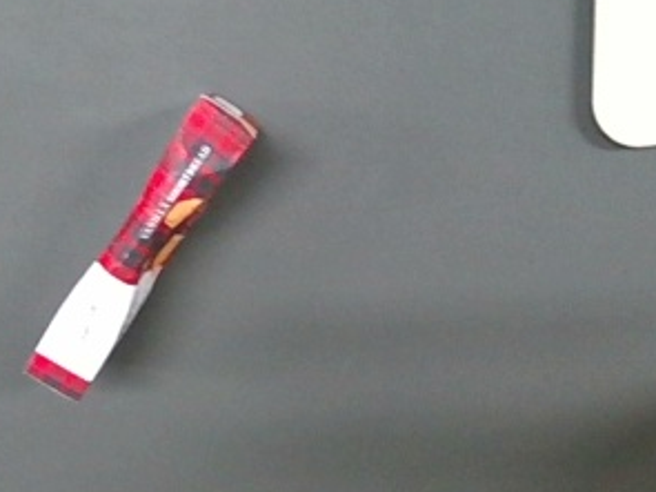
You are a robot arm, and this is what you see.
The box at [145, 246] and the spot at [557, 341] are 33.0 cm apart.
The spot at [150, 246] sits 55.2 cm from the camera.
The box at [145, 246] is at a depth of 55.1 cm.
